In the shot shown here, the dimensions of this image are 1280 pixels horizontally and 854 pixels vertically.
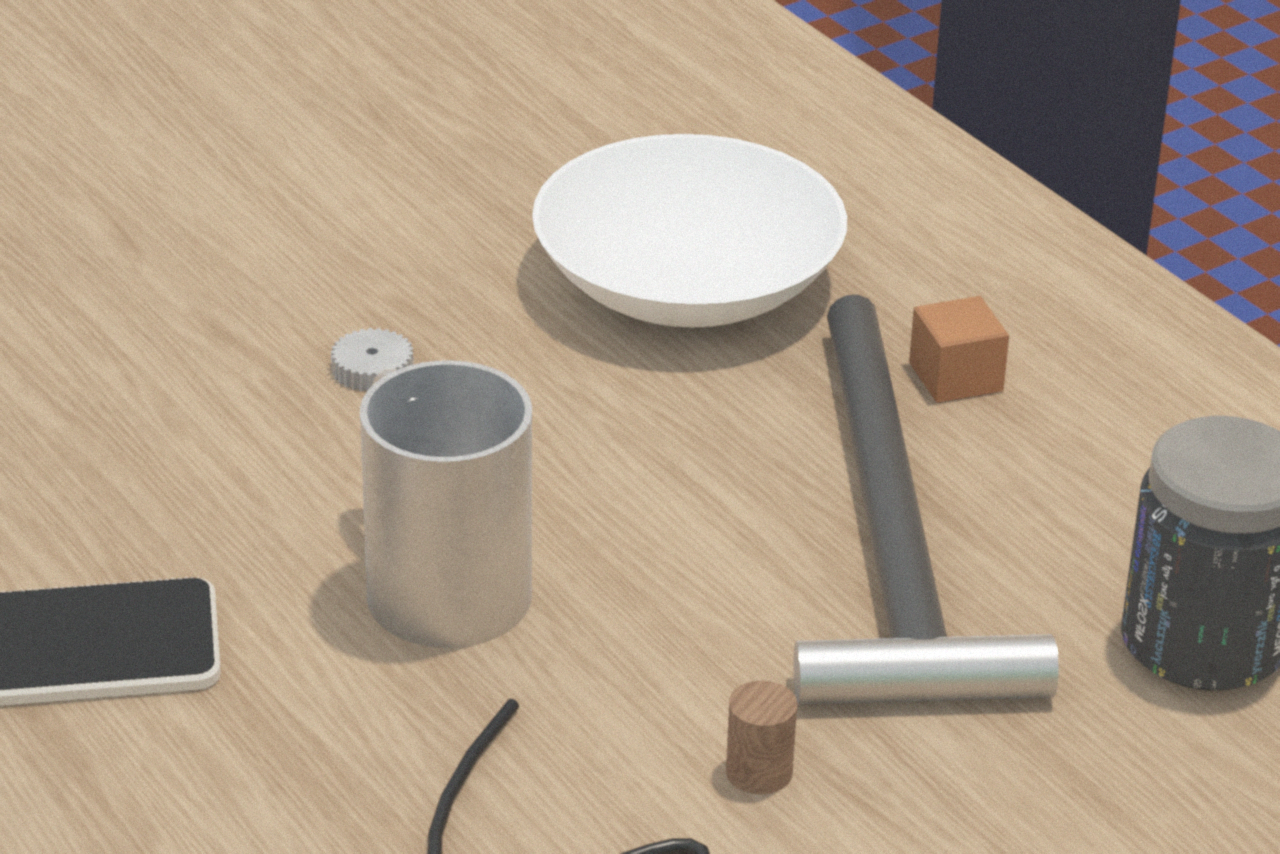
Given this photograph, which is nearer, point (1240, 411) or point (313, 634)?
point (313, 634)

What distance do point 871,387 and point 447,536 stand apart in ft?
0.837

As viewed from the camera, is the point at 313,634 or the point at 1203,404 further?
the point at 1203,404

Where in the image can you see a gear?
[368,356]

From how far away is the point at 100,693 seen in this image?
1377 mm

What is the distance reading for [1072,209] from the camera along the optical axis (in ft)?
5.610

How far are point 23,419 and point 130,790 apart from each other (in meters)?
0.270

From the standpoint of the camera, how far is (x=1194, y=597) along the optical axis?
136.4 centimetres

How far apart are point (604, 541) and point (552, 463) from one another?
0.064 m

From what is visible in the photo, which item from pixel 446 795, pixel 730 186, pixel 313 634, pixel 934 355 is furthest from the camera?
pixel 730 186

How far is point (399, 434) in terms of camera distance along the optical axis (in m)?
1.420

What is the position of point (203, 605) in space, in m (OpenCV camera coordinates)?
(-0.191, 0.078, 1.418)

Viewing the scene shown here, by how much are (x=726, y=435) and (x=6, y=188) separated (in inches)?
16.87

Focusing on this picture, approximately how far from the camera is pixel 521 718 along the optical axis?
4.511 feet

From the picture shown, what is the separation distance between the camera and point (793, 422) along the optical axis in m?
1.551

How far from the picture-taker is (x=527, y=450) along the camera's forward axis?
138.0 centimetres

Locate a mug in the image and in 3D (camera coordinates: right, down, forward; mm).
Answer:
(447, 508), at (-81, 34, 1366)

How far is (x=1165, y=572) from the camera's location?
1367 mm

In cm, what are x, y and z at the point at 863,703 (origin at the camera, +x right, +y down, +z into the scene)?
(9.6, 11.8, 138.7)
